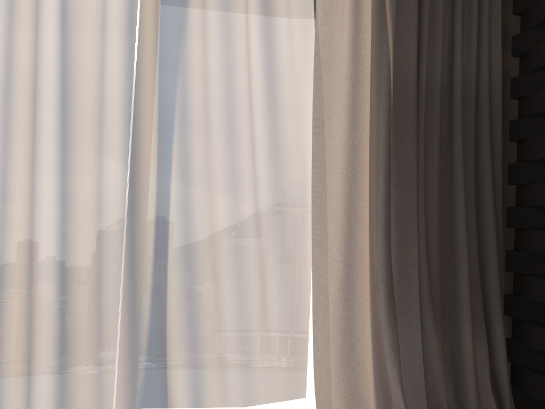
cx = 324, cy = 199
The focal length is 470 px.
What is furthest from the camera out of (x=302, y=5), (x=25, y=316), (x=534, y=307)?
(x=534, y=307)

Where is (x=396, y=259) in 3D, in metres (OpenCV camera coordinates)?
(0.30, 0.25, 1.95)

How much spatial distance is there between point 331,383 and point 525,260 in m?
0.99

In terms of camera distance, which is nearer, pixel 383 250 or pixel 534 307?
pixel 383 250

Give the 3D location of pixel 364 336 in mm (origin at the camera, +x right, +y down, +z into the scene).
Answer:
(156, 533, 1822)

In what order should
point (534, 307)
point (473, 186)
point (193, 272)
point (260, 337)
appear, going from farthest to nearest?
point (473, 186), point (534, 307), point (260, 337), point (193, 272)

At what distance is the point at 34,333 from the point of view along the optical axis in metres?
1.44

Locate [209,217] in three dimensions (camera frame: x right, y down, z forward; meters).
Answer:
(-0.40, 0.06, 1.66)

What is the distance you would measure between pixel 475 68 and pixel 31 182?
187 cm

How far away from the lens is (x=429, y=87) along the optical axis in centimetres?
212

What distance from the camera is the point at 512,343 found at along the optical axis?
2085 mm

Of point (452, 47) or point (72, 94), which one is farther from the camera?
point (452, 47)

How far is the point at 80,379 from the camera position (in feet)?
4.67

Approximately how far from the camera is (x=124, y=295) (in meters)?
1.57

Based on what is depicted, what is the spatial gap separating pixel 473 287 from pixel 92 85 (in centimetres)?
169

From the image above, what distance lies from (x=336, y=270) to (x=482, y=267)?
29.0 inches

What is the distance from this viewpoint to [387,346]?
1.81 metres

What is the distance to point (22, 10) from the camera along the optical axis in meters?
1.37

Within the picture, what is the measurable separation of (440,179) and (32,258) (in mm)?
1633

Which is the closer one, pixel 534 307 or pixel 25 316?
pixel 25 316

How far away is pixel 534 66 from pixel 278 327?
156 centimetres

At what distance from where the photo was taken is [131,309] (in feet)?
5.09

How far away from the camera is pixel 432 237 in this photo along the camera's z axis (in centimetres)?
203
